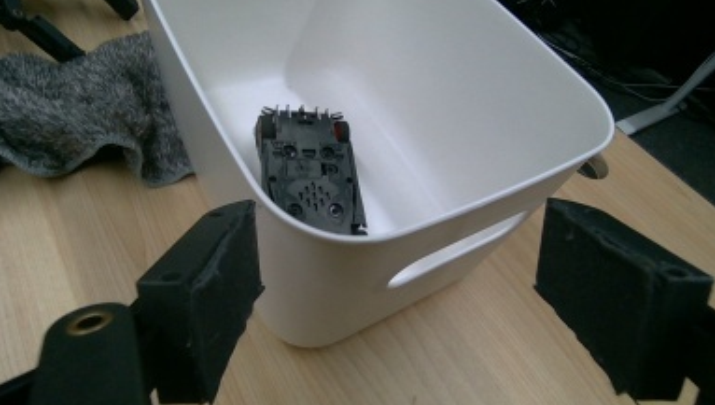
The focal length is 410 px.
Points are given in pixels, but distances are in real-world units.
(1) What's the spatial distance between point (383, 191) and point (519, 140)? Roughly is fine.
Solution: The 3D distance between point (383, 191) and point (519, 140) comes to 11 cm.
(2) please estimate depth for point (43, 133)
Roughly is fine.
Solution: The z-distance from the camera to point (43, 133) is 25 cm.
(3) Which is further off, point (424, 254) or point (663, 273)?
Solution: Between point (424, 254) and point (663, 273), the one lying at greater depth is point (424, 254).
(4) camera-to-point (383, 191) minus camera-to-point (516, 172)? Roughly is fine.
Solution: Relative to point (516, 172), point (383, 191) is further back by 6 cm.
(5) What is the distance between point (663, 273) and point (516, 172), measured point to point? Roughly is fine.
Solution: Going straight from point (663, 273) to point (516, 172) covers 21 cm.
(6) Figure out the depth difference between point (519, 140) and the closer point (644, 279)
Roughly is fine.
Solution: Point (519, 140) sits deeper in the scene than point (644, 279), by 19 cm.
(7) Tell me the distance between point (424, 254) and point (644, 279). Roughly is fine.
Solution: Between point (424, 254) and point (644, 279), the distance is 11 cm.
